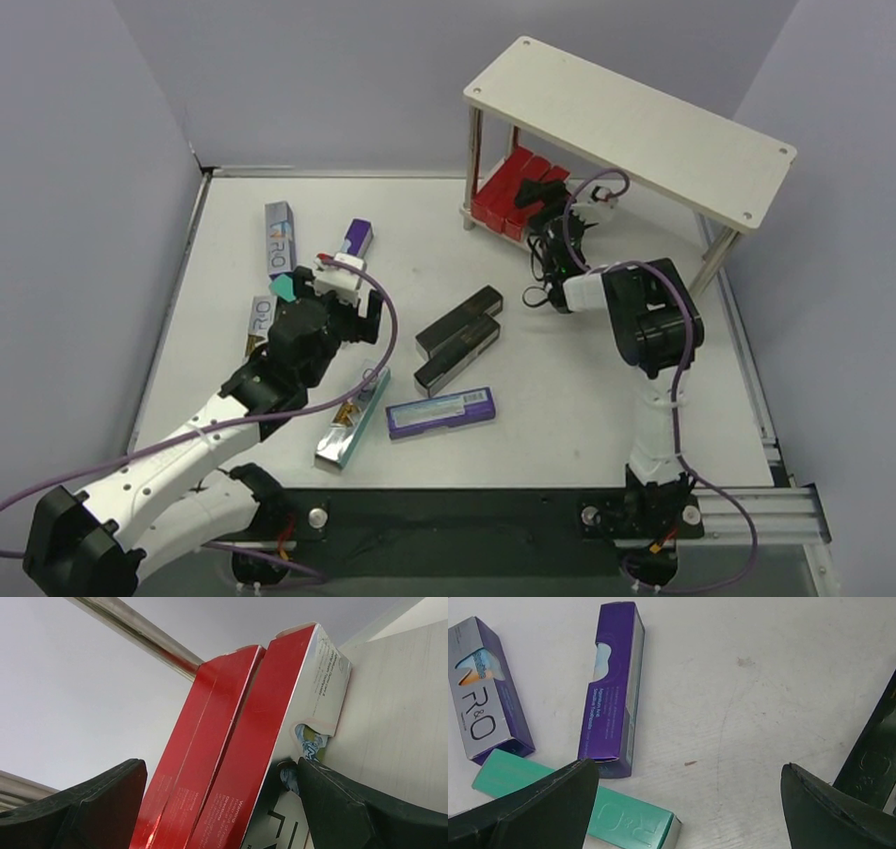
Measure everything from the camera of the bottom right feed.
the purple carton at pixel (613, 686) ahead of fingertips along the approach axis:
17.4 centimetres
the purple carton at pixel (613, 686) L/R of the fingertips:
Left
